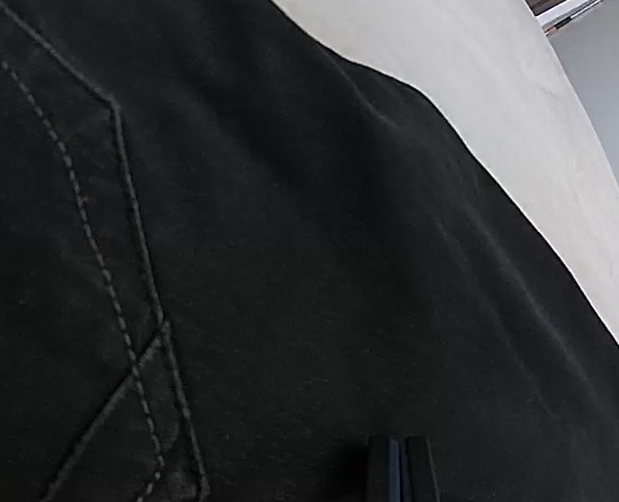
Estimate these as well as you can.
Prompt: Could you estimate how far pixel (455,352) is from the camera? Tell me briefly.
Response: Measured from the camera, pixel (455,352) is 151 millimeters away.

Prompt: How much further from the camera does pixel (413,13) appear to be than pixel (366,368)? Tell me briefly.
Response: Pixel (413,13) sits deeper in the scene than pixel (366,368), by 197 millimeters.

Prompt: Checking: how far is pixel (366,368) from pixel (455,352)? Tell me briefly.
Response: Taking depth into account, pixel (366,368) and pixel (455,352) are 35 millimeters apart.

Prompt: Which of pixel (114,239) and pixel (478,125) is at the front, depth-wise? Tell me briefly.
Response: Of pixel (114,239) and pixel (478,125), the lower depth value goes to pixel (114,239).

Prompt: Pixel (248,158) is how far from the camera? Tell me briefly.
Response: Pixel (248,158) appears at a camera distance of 133 millimeters.

